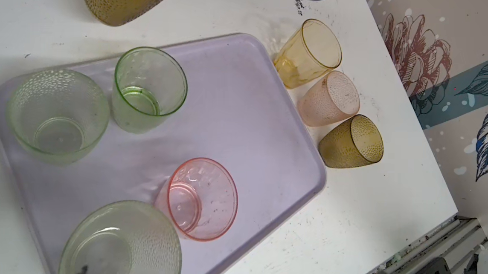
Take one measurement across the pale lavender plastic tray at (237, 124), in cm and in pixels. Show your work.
Actual size ≈ 38.2 cm
Opposite edges: (32, 233), (297, 112)
Size in the image = √((297 - 32)² + (233 - 112)²) = 291 px
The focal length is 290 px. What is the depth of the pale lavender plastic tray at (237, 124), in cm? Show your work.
Depth = focal length × actual size / size in the image = 290 × 38.2 / 291 = 38.1 cm
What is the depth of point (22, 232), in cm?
26.4
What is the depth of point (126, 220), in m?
0.205
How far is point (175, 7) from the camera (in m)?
0.443
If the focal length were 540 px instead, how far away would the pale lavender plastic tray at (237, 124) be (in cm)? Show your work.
Depth = focal length × actual size / size in the image = 540 × 38.2 / 291 = 70.9 cm
